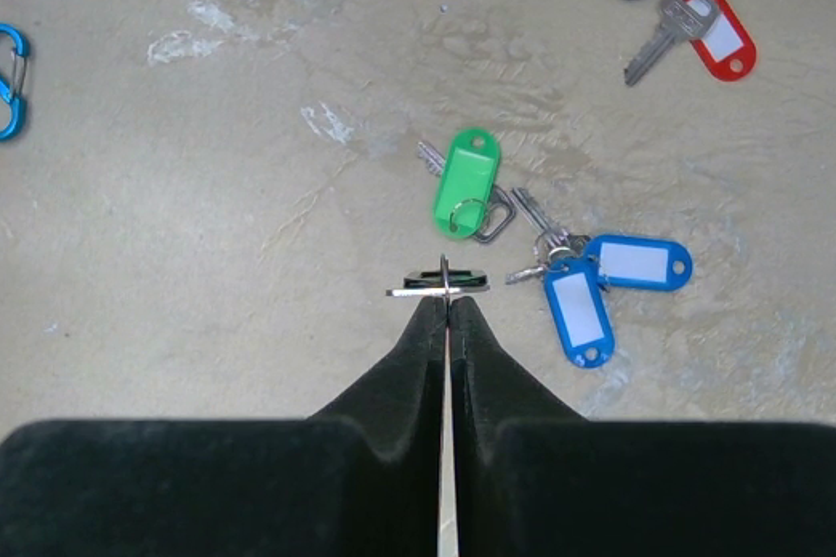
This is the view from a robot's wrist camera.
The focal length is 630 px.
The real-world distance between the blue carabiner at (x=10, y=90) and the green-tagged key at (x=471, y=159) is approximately 203 millimeters.
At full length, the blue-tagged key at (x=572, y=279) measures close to 49 millimeters.
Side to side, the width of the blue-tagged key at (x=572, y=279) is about 22 millimeters.
